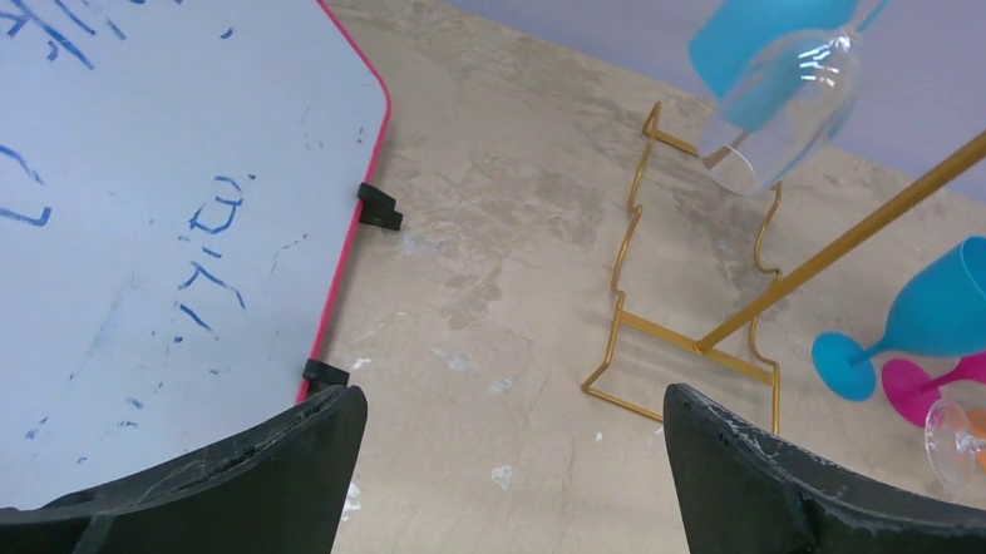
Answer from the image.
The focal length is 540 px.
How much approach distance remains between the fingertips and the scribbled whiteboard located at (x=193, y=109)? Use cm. 20.7 cm
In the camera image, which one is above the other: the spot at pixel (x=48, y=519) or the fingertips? the fingertips
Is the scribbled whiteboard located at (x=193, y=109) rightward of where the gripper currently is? no
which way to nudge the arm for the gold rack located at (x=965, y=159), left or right right
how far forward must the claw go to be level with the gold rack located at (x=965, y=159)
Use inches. 5.4 in
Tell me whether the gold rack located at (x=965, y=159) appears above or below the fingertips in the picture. above
